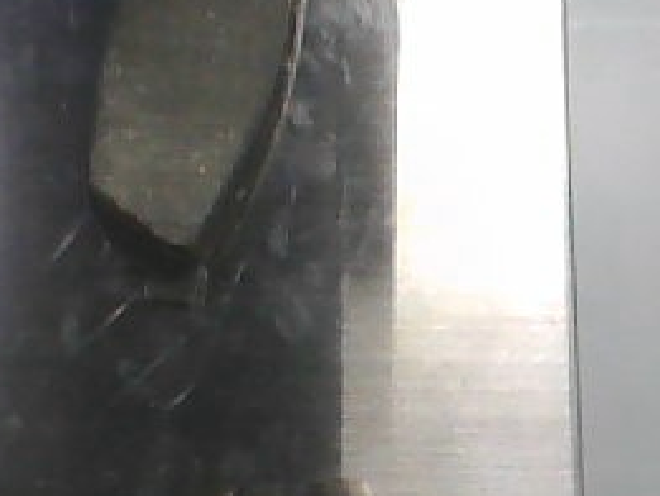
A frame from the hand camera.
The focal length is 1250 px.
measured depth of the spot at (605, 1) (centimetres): 105.6
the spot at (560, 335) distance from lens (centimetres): 23.0
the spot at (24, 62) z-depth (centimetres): 24.5
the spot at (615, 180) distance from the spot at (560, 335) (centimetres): 81.5
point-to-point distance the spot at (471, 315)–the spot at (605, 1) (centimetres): 87.7
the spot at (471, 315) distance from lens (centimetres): 23.1
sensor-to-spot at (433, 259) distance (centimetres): 23.3
